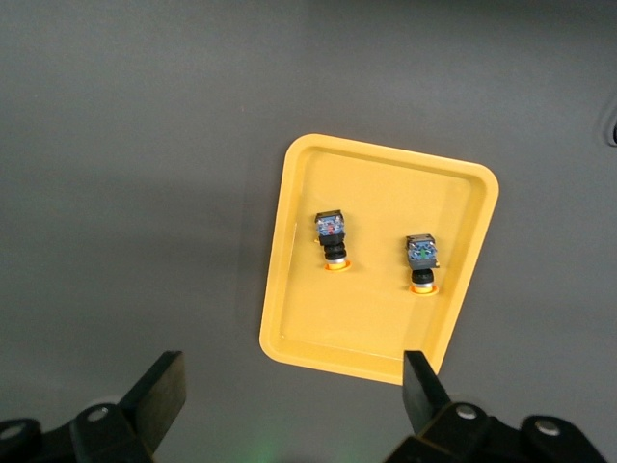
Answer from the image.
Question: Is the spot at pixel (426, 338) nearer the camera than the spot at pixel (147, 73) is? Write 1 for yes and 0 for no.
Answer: 0

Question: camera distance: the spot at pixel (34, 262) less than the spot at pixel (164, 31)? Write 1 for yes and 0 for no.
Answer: 0

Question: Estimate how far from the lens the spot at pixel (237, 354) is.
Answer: 59.0 cm

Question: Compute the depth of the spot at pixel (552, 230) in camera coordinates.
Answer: 49.0 cm

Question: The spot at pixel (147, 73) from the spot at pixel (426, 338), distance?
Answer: 52.5 cm

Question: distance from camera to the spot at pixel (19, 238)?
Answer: 55.6 cm

